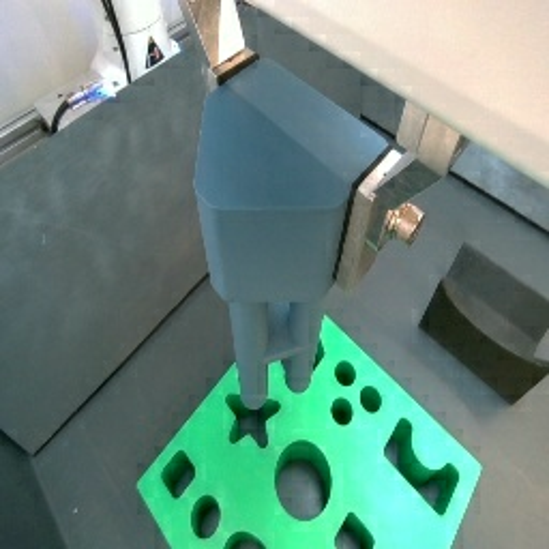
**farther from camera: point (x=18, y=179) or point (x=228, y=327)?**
point (x=228, y=327)

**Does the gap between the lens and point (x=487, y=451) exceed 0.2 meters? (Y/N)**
Y

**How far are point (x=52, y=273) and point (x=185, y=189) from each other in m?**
approx. 0.174 meters

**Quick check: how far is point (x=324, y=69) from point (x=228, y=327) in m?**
approx. 0.353 meters

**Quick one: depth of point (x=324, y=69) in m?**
approx. 0.545 meters

